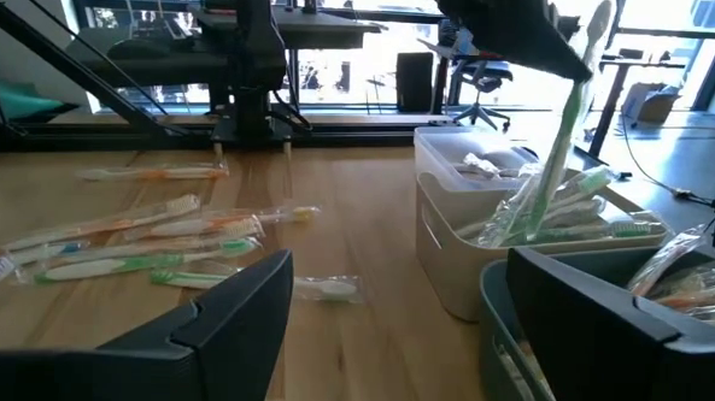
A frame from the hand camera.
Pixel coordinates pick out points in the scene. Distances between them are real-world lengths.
Going straight from the spot at x=499, y=395 to the spot at x=157, y=31 covers 1.174 metres.
Straight-line distance, the spot at x=496, y=270 to the spot at x=152, y=210: 0.382 metres.
The depth gap between the spot at x=496, y=270 and the farther spot at x=626, y=189 is 2.203 metres.
Comparing the spot at x=707, y=17 with the spot at x=157, y=31, the object at greater depth is the spot at x=707, y=17.
The distance between the lens and the spot at x=152, y=210 is 0.455 metres.
The distance between the camera and the spot at x=421, y=124 comes out to 0.737 metres.
